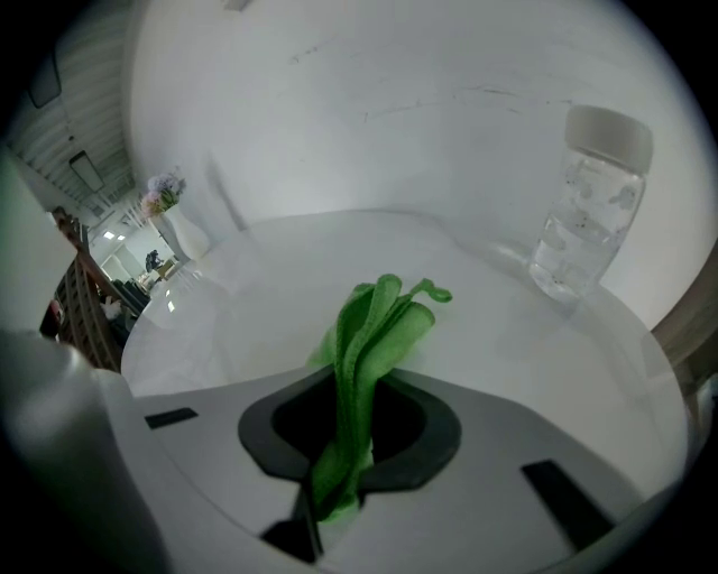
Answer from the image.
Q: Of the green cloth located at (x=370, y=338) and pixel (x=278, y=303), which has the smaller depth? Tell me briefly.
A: Looks like the green cloth located at (x=370, y=338).
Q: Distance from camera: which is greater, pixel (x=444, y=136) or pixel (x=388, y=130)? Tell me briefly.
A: Pixel (x=388, y=130) lies farther out.
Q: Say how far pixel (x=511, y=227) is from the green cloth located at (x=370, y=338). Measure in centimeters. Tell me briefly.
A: That's roughly 30 cm.
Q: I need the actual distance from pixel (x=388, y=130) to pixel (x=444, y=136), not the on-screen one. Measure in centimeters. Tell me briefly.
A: Close to 8 cm.
